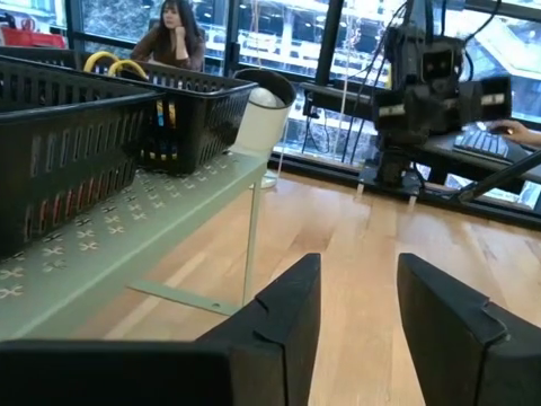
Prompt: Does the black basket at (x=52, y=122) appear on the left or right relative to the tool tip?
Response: Left, I think.

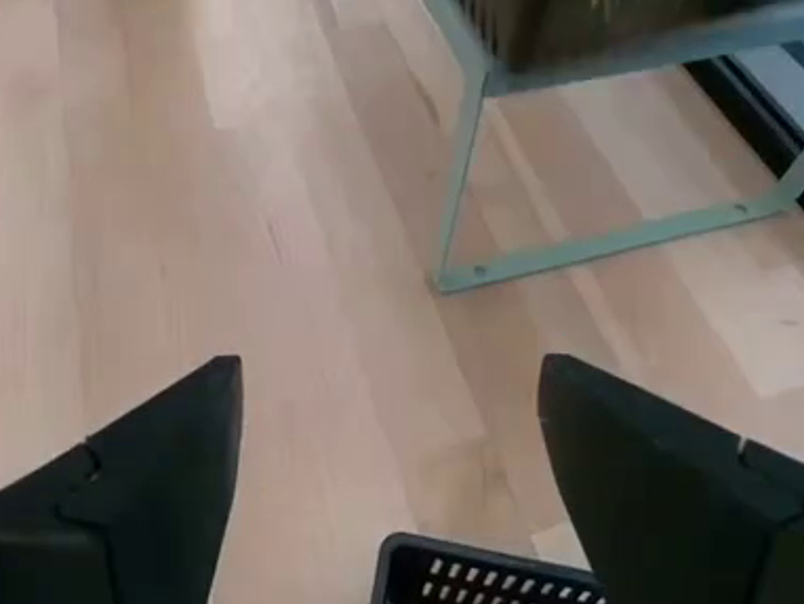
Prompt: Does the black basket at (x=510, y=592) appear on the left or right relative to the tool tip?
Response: Right, I think.

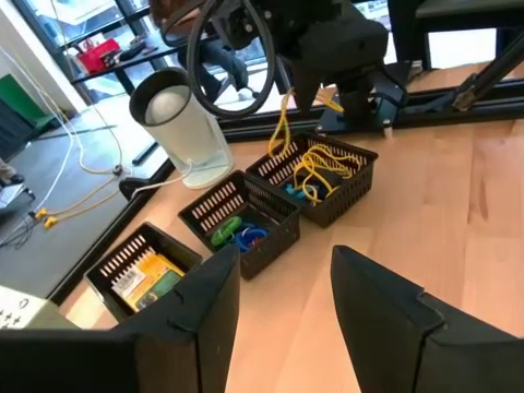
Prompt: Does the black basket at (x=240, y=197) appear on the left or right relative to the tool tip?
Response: Left, I think.

